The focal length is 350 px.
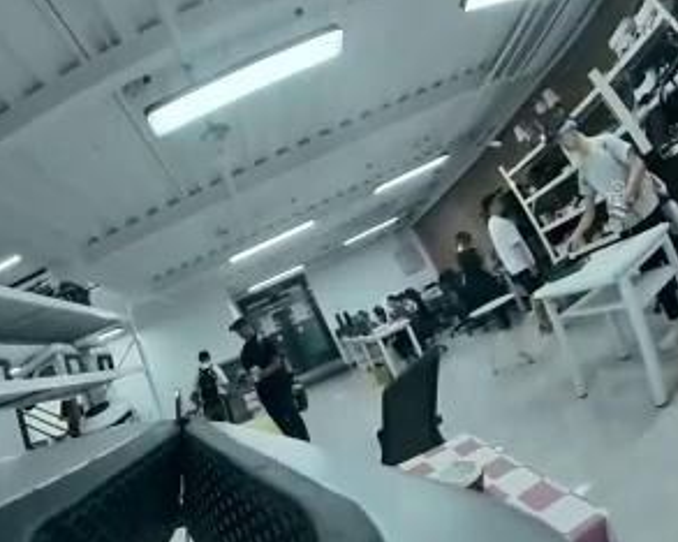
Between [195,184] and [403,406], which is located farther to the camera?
[195,184]

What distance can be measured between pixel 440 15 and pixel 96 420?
400.8 centimetres

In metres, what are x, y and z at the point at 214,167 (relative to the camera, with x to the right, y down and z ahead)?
(-1.101, -0.967, 3.022)

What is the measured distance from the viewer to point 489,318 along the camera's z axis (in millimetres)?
6163

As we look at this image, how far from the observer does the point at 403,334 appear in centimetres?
621.9

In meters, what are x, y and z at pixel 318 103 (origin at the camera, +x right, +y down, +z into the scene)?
(-0.107, -1.480, 3.017)

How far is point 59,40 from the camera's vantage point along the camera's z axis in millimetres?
1102

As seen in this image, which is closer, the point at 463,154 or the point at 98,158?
the point at 98,158

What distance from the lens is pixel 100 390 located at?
226.4cm

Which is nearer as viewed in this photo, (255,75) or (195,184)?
(255,75)

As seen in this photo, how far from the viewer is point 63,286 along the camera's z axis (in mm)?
1752

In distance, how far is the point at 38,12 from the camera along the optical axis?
915mm

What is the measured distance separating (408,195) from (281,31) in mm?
4441

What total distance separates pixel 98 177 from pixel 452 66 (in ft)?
12.303

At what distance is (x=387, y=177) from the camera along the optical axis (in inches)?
220.42

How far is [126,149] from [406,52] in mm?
2574

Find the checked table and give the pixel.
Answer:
(519,492)

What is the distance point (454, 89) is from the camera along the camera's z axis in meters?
3.976
